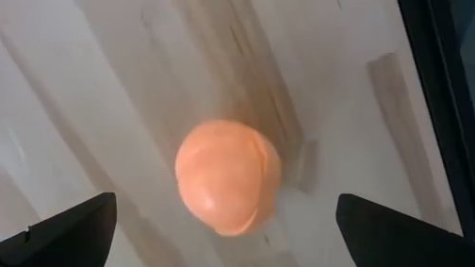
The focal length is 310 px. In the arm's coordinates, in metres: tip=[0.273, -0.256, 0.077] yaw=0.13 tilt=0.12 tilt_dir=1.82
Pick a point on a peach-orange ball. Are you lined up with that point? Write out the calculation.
Peach-orange ball: at (228, 176)
Spot straight below the gripper: (223, 176)
Offset right in the image ≈ 0.003 m
Offset up in the image ≈ 0.000 m
Image right, in the arm's axes = (cos(yaw), sin(yaw)) = (cos(0.13), sin(0.13)) = (0.992, 0.130)
Image up, in the arm's axes = (-sin(yaw), cos(yaw)) = (-0.130, 0.992)
Move = offset right × image right + offset up × image up = 0.003 × (0.992, 0.130) + 0.000 × (-0.130, 0.992) = (0.003, 0.000) m
New position = tip + move = (0.273, -0.256) + (0.003, 0.000) = (0.276, -0.256) m
Length of the move = √(0.003² + 0.000²) = 0.003 m
Lined up (within 0.02 m)? 0.003 < 0.02, so yes
